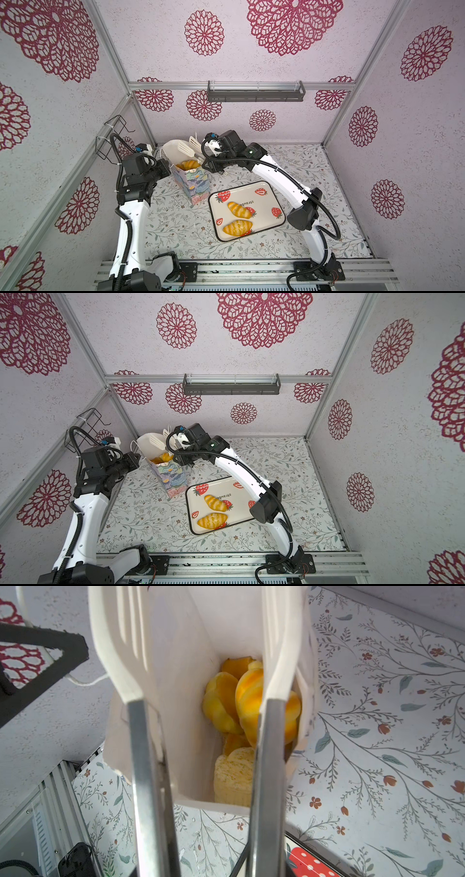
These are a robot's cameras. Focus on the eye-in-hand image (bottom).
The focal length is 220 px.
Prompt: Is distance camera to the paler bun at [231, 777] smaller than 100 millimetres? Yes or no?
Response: No

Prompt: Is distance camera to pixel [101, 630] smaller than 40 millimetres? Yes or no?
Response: No

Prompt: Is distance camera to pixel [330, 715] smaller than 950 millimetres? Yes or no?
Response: Yes

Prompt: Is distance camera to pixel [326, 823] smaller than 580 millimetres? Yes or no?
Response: Yes

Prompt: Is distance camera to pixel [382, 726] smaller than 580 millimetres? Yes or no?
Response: Yes

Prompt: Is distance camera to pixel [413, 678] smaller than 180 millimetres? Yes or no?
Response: No

